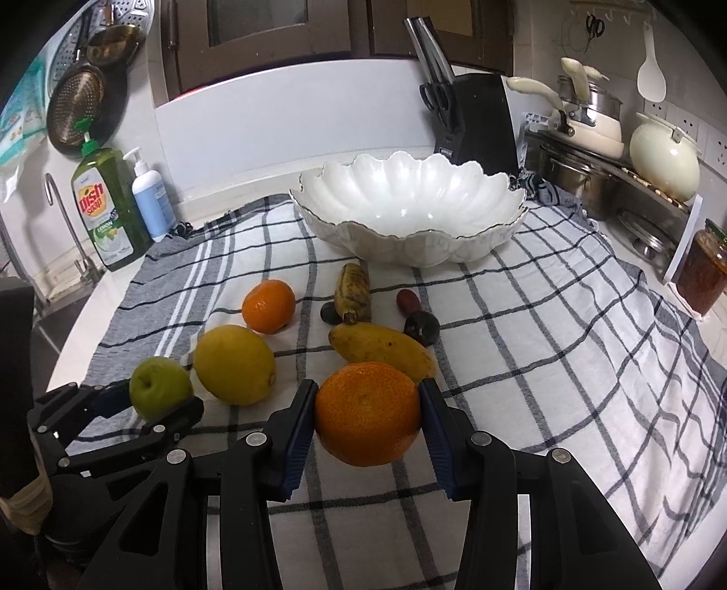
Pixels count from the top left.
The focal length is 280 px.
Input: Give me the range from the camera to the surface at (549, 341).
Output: 20.9 cm
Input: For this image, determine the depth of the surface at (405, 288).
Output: 26.7 cm
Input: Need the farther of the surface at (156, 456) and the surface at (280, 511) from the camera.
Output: the surface at (280, 511)
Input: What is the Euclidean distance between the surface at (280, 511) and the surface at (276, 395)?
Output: 8.4 cm
